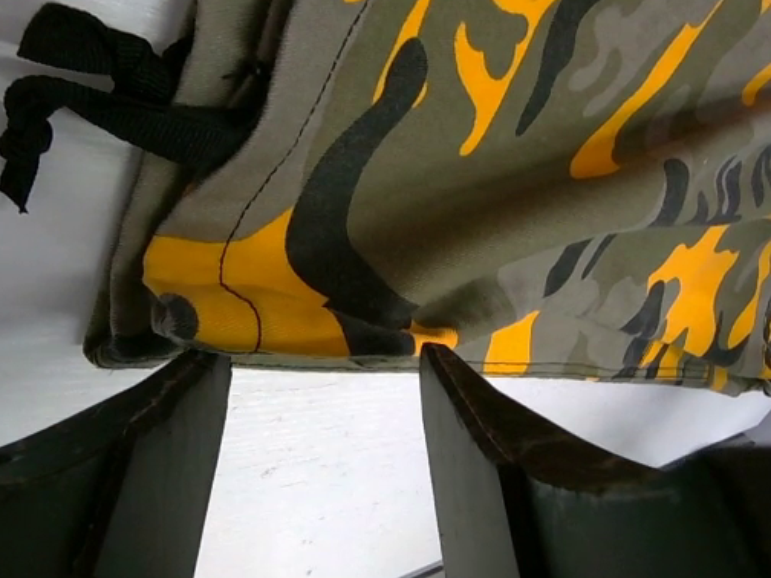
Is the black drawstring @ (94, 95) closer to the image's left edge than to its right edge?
Yes
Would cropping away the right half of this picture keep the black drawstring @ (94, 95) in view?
Yes
